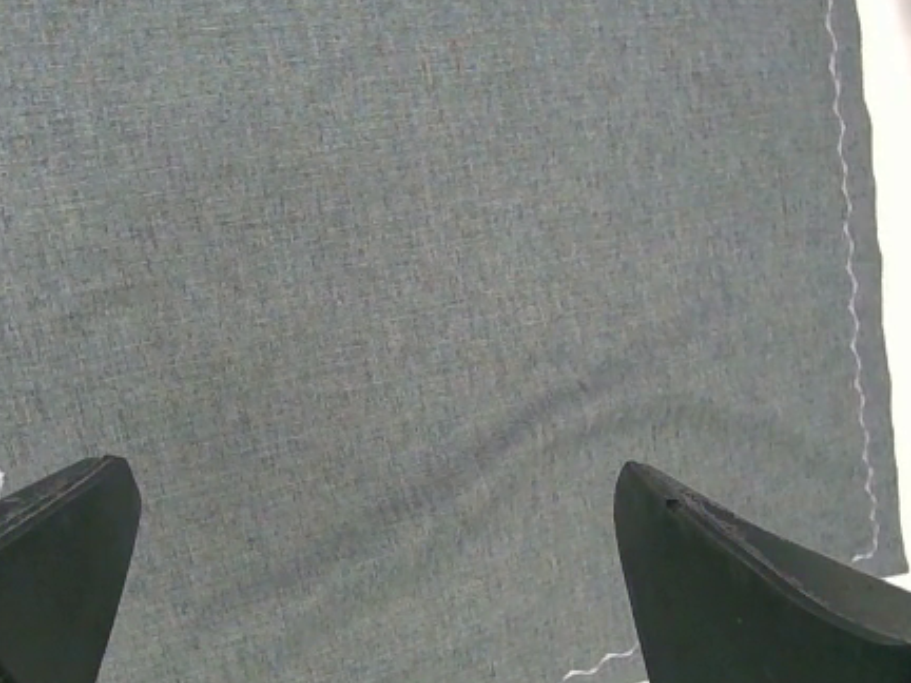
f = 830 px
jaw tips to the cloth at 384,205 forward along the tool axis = 8.2 in.
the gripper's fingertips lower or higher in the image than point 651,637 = Higher.
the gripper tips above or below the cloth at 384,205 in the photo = Below.
